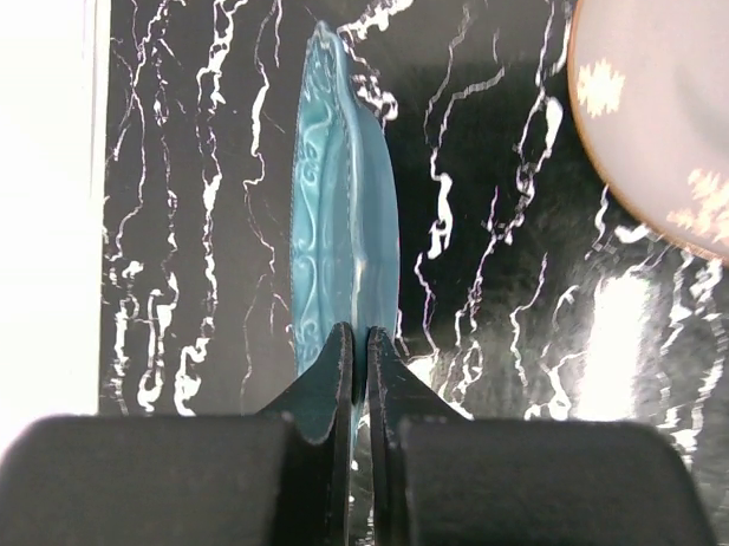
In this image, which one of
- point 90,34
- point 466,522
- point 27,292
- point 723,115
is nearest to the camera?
point 466,522

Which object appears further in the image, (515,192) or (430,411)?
(515,192)

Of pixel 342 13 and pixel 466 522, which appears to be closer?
pixel 466 522

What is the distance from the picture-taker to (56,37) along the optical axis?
0.397 m

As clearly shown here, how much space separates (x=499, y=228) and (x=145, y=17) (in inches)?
12.41

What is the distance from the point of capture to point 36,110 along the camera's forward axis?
412 mm

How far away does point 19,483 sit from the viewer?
1.22 inches

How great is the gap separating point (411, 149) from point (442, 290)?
0.091 meters

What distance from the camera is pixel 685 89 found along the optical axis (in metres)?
0.222

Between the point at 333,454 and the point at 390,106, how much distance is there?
26.3cm

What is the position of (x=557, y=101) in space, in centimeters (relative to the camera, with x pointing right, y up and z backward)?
(11.0, 9.8, -26.1)

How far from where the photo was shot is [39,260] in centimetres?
42.6

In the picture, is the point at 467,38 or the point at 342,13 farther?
the point at 342,13

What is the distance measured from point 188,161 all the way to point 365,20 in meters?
0.167

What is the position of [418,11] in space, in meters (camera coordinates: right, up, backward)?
(0.034, 0.162, -0.285)

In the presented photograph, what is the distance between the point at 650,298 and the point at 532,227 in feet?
0.246

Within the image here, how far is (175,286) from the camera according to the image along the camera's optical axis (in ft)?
1.214

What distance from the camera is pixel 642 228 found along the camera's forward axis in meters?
0.250

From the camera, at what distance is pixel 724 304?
23.9 cm

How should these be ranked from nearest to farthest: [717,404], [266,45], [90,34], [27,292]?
[717,404], [266,45], [90,34], [27,292]

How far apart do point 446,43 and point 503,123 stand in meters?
0.062

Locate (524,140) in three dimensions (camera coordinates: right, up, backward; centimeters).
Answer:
(9.4, 7.8, -26.9)

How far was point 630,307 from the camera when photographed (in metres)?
0.255
